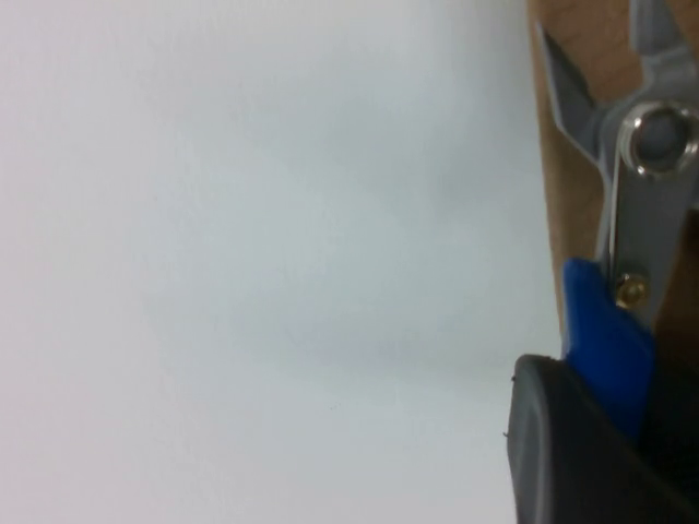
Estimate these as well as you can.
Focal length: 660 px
- range to the surface at (48,50): 10 inches
- the surface at (405,378) vs the surface at (635,411) farther: The surface at (405,378)
- range to the surface at (317,227): 10 inches
- depth to the surface at (643,484): 3 inches
